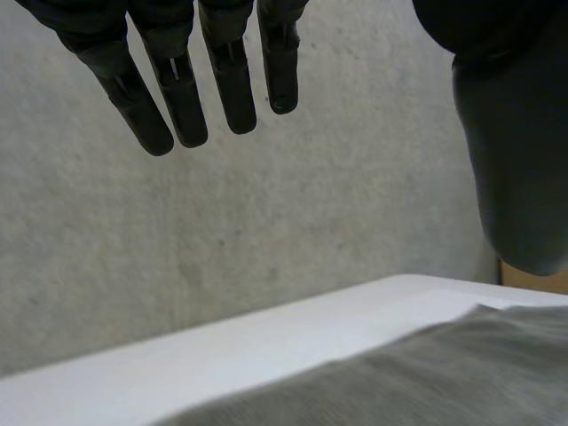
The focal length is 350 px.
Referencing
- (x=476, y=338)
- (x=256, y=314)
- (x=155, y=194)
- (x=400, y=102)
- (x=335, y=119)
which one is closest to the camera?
(x=476, y=338)

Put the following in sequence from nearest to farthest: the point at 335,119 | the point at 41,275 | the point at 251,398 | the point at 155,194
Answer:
1. the point at 251,398
2. the point at 41,275
3. the point at 155,194
4. the point at 335,119

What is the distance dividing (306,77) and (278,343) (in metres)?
0.591

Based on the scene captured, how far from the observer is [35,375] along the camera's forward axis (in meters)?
0.490

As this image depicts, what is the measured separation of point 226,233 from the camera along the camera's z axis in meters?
0.691

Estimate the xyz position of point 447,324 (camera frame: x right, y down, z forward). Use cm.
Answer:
(25.2, 16.8, 53.6)

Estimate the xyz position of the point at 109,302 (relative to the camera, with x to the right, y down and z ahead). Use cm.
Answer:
(-28.9, 14.2, 57.1)

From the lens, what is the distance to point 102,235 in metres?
0.567

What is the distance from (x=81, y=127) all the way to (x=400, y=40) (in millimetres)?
874

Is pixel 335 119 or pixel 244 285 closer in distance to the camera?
pixel 244 285

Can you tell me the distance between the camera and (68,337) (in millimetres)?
538

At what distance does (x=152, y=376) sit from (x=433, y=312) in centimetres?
47.0

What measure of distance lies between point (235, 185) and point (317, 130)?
25.5cm

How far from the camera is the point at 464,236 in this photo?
3.893 ft

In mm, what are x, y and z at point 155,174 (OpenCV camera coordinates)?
(-229, -74, 616)

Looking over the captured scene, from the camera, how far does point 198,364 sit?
0.484 metres

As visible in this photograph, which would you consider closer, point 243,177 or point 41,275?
point 41,275

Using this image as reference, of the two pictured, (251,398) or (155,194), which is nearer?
(251,398)

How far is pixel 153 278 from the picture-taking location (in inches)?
24.06

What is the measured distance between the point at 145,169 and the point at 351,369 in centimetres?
45.9

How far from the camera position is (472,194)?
3.993 ft

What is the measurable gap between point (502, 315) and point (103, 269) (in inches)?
24.90

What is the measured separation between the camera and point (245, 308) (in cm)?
71.1
